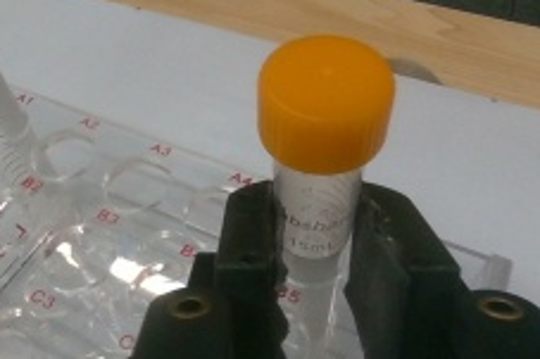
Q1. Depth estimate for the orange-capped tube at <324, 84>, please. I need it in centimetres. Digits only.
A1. 7

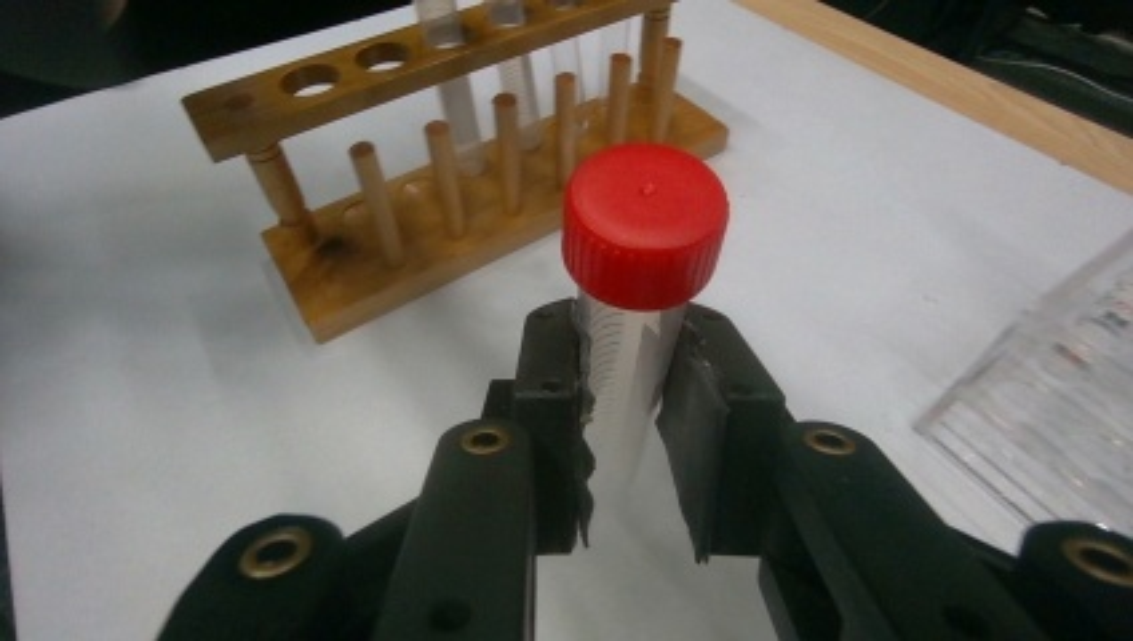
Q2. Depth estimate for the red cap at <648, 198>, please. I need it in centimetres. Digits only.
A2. 6

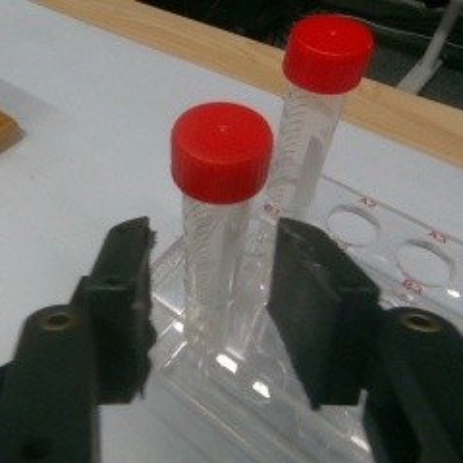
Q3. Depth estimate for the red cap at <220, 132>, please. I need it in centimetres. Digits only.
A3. 8

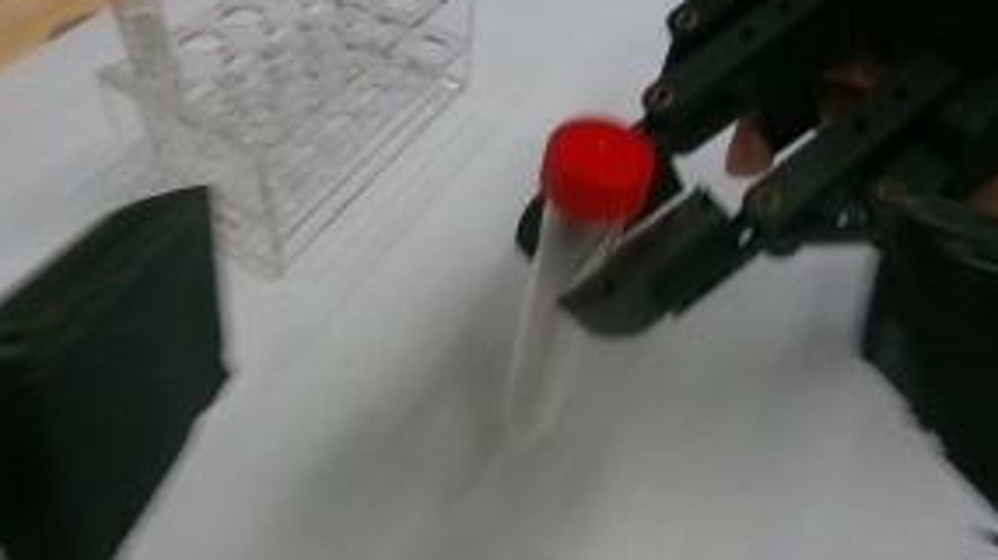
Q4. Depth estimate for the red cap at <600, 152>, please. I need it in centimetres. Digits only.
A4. 15

